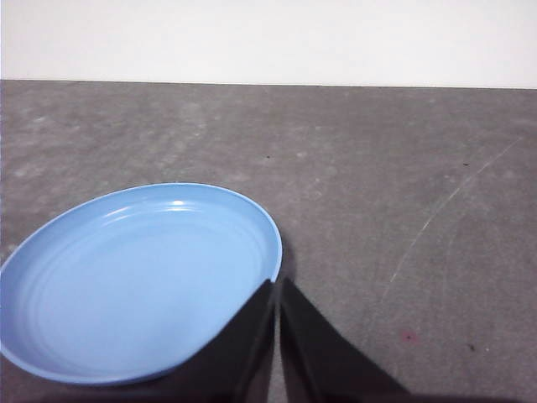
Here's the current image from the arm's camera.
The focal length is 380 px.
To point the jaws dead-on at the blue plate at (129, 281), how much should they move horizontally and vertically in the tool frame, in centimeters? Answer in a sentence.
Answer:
The in-plane displacement from the gripper axis to the blue plate at (129, 281) amounts to 11.2 centimeters left and 9.1 centimeters down.
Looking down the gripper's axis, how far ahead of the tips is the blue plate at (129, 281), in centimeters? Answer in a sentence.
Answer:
Ignoring sideways offset, the blue plate at (129, 281) is ahead of the fingertips along the approach axis by 14.4 centimeters.
